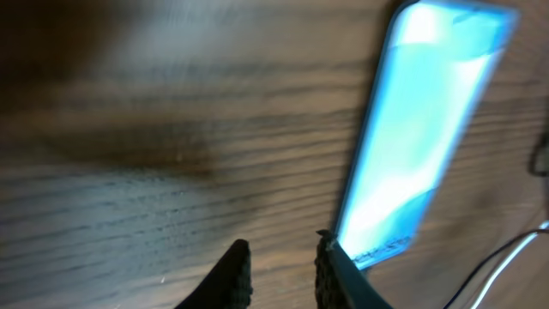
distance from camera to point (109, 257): 98 mm
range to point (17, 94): 65 mm
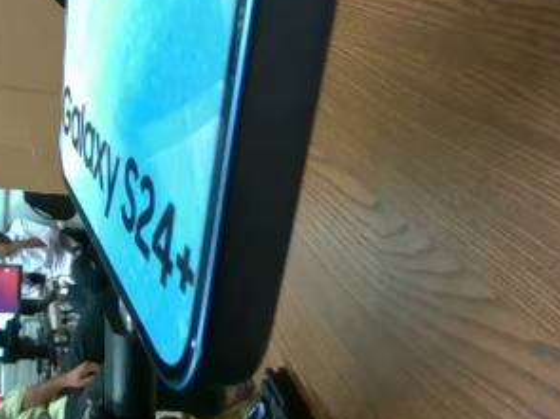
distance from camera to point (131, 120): 73 mm
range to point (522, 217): 368 mm
